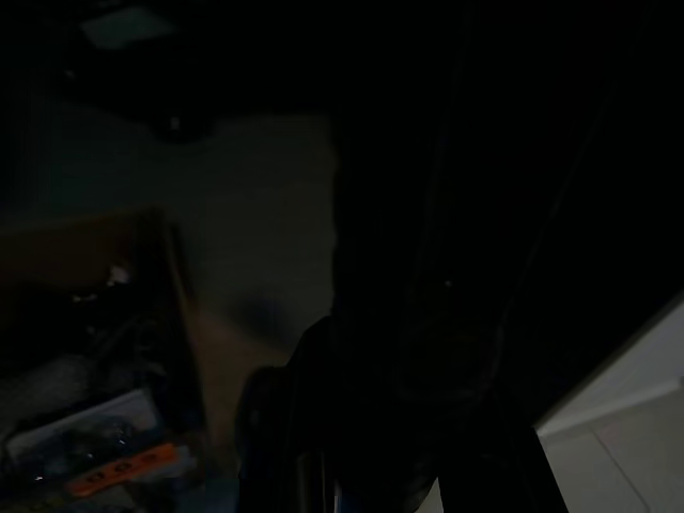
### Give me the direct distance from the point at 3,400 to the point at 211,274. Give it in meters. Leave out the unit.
0.351

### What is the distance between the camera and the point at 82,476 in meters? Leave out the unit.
0.429

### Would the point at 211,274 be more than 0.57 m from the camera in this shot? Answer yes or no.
yes

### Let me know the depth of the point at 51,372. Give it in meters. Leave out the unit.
0.493

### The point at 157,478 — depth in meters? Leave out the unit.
0.493

